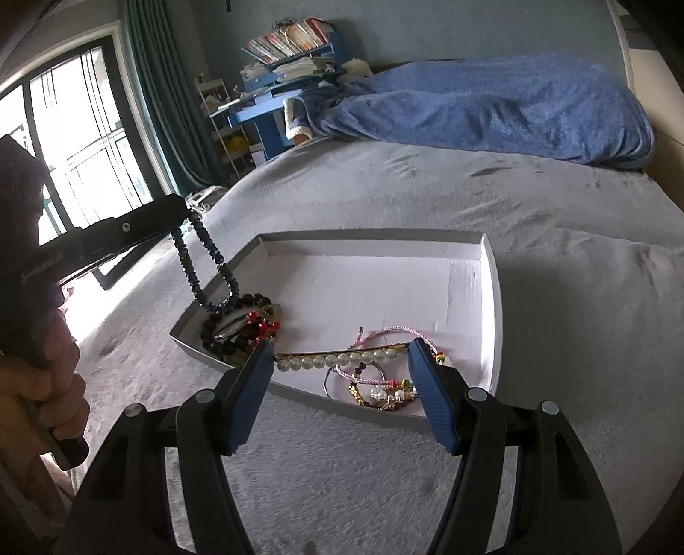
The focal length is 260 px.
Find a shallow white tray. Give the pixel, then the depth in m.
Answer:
(491, 290), 0.187 m

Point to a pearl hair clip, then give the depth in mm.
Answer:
(337, 361), 119 mm

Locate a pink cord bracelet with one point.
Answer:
(384, 337)

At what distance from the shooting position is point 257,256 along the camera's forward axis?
0.352m

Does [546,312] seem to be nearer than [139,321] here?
Yes

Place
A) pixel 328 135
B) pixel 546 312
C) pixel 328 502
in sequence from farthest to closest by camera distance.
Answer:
pixel 328 135, pixel 546 312, pixel 328 502

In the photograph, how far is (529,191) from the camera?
14.23 inches

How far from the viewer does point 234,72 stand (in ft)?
4.902

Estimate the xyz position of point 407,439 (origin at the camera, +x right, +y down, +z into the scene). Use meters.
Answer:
(0.045, 0.106, 0.147)

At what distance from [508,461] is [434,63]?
123.5 cm

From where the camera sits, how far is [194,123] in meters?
1.537

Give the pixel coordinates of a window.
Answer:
(86, 149)

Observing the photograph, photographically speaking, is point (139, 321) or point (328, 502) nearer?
point (328, 502)

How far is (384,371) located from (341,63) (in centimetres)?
169.9

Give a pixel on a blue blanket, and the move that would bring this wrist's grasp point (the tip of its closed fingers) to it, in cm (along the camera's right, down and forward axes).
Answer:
(491, 106), offset (47.2, -57.5, 45.3)

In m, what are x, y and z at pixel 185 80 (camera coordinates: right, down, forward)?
(-1.172, -1.534, 1.309)

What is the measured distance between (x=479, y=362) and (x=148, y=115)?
2.166 metres

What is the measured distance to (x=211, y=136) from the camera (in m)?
1.710

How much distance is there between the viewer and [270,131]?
1.702 meters

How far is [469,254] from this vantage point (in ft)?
0.826

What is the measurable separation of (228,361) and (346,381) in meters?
0.119

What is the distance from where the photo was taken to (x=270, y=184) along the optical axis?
635mm

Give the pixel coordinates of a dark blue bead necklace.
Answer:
(200, 265)
